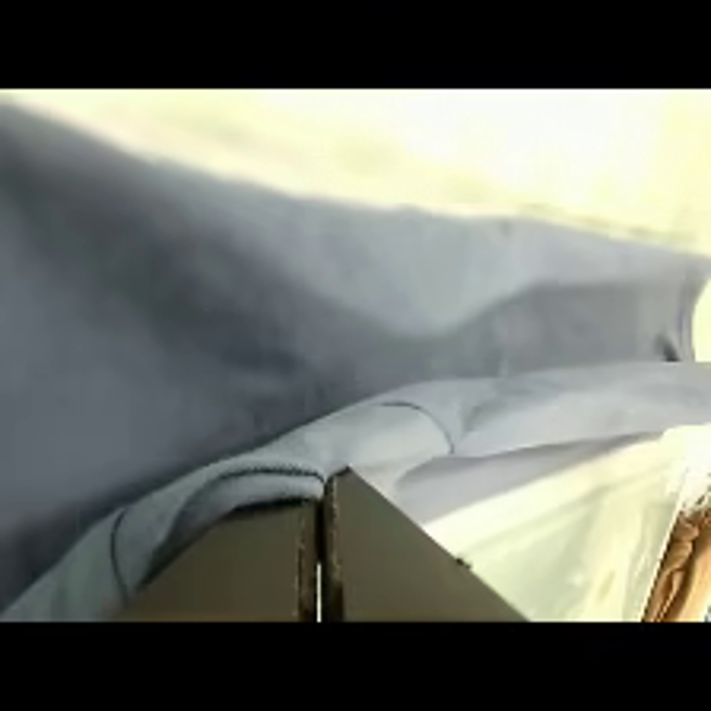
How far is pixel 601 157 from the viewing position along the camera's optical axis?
1.461 ft

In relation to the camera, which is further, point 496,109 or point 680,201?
point 680,201

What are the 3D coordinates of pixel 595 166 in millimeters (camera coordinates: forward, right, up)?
(443, 153, 117)

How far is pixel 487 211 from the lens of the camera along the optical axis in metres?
0.366

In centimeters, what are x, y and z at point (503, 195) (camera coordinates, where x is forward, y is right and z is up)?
(37.5, 8.4, 8.5)

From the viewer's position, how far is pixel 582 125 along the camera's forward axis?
0.415 m

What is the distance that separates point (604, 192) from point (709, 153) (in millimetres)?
172

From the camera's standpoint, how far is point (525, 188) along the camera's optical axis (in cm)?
39.0

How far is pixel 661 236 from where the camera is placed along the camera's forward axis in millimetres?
557

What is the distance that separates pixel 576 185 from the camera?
1.418ft

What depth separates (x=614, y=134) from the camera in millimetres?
448

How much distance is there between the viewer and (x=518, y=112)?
1.188 ft

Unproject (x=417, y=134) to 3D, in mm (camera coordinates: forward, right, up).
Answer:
(309, 35, 95)

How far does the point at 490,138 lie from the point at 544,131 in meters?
0.051

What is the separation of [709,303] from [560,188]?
0.311m

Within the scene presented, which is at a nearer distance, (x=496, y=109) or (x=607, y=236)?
(x=496, y=109)

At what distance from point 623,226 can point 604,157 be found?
0.227 feet

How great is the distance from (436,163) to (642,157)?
0.231 metres

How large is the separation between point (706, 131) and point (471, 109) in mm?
314

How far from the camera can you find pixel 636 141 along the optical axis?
0.473 meters
